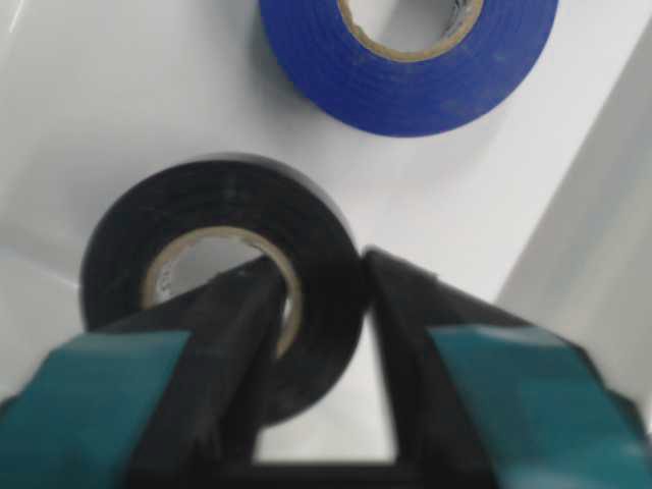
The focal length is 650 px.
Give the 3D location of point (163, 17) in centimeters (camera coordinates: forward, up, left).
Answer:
(18.2, 6.3, 4.3)

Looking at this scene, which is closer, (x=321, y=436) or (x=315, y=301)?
(x=315, y=301)

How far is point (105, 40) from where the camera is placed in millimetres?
182

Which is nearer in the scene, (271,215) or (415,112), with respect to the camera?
(271,215)

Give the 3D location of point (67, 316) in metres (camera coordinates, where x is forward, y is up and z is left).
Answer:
(0.193, -0.023, 0.074)

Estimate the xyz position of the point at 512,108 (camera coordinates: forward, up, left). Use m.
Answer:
(0.191, 0.039, -0.058)

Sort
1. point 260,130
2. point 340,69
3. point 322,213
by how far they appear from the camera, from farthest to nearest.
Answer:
point 260,130 → point 340,69 → point 322,213

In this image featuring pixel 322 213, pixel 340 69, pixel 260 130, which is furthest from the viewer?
pixel 260 130

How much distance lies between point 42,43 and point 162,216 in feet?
0.240

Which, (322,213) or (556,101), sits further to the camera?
(556,101)

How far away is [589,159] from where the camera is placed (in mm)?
193

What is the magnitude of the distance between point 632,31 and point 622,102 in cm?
2.0

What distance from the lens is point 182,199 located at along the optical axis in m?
0.146

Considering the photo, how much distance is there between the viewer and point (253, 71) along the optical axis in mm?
186

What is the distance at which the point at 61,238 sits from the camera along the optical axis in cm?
19.1

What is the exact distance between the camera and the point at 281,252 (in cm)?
14.8

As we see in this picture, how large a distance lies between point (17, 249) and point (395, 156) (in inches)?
4.50

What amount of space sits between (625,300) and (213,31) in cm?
13.9

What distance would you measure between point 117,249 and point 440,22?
105 millimetres

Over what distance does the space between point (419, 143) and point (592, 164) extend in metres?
0.053

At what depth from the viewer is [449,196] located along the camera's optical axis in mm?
195

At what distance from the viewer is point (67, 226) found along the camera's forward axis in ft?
0.627

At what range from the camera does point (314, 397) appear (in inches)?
6.09
